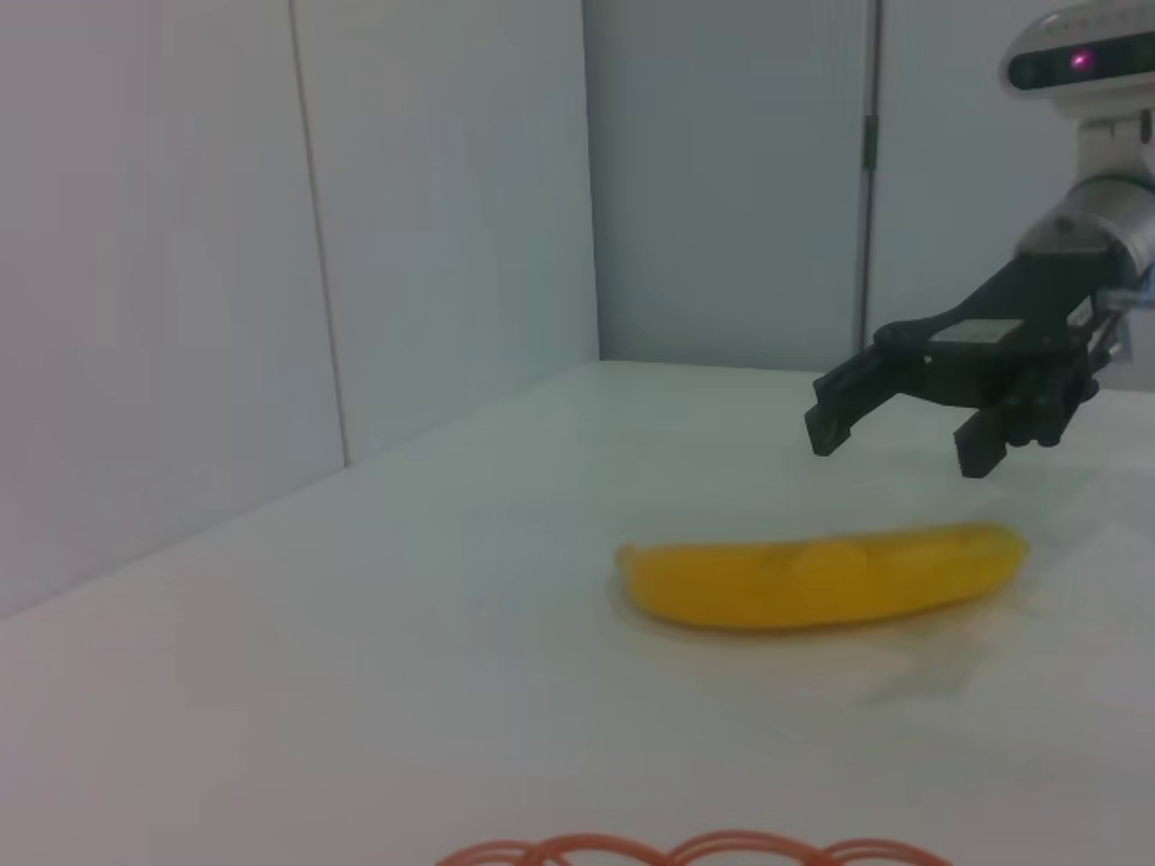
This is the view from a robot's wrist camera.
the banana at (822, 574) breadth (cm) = 4
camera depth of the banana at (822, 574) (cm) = 45
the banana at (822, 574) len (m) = 0.18
